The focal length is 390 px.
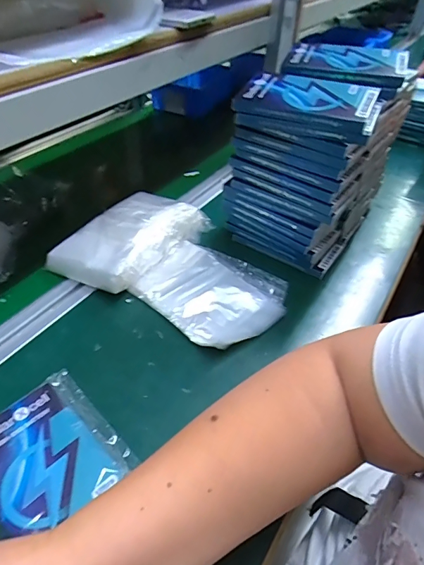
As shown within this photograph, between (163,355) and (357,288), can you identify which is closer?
(163,355)

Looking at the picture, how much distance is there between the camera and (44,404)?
331mm

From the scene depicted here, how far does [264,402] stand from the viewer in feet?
0.75

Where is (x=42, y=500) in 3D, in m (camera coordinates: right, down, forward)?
(-0.120, 0.155, 0.280)

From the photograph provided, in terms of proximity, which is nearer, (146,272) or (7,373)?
(7,373)

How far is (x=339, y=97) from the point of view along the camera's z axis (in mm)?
393

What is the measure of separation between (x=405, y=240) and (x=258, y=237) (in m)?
0.23

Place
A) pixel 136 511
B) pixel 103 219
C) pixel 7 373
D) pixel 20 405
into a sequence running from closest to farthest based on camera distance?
pixel 136 511 < pixel 20 405 < pixel 7 373 < pixel 103 219

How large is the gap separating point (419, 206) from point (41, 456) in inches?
25.29

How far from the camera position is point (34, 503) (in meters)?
0.28

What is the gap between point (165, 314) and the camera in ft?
1.44

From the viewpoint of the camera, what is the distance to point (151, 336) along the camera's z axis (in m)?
0.42

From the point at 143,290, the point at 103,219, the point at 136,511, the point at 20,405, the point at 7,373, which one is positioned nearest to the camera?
the point at 136,511

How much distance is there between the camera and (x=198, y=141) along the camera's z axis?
2.727ft

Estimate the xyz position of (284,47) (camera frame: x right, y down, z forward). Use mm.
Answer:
(120, -391, 656)

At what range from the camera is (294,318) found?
0.45 m

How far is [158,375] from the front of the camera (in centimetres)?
39.1

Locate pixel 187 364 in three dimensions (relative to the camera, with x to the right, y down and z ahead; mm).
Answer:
(-25, 83, 398)

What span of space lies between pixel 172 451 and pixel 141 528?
39 millimetres

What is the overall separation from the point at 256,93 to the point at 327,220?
15.4 cm

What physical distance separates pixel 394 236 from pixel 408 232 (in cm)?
2.9

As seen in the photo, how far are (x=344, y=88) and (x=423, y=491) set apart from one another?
371 millimetres

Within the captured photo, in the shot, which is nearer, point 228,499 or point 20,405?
point 228,499
